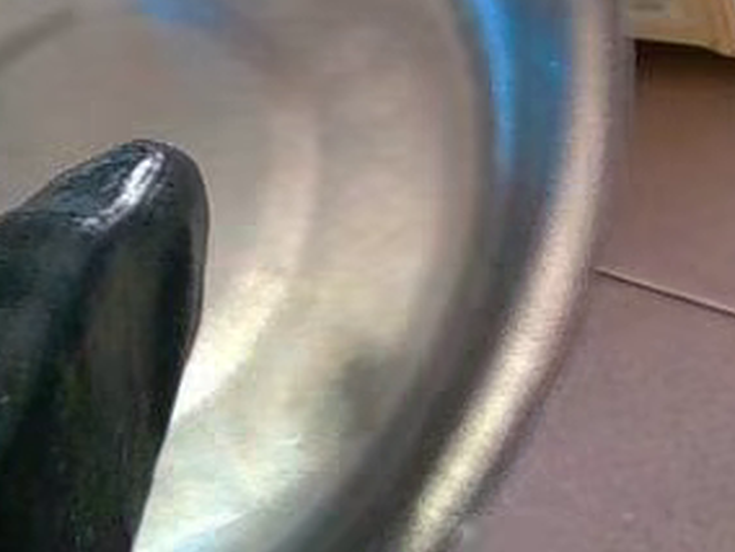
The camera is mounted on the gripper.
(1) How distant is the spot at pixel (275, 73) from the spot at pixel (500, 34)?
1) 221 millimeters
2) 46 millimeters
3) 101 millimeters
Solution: 2
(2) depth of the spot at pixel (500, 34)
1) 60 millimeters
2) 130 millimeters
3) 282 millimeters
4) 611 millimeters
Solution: 2
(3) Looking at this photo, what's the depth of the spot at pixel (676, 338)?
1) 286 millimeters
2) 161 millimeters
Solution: 1
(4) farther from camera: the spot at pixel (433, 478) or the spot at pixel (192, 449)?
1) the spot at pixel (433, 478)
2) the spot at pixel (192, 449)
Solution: 2
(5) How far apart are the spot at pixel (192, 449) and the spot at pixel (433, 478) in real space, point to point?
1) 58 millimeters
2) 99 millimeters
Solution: 1
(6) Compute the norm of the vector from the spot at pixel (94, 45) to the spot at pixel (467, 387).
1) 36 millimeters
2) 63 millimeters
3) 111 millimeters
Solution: 3
